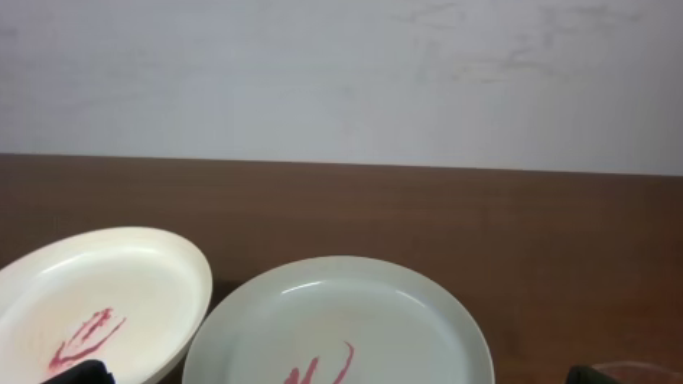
depth diff the spot at <449, 207> - the spot at <327, 378> (millimeters) = 233
farther from camera (the spot at <637, 172> vs the spot at <299, 254>) = spot at <637, 172>
Distance (the spot at <12, 3>, the spot at <475, 194>) (millimeters) = 633
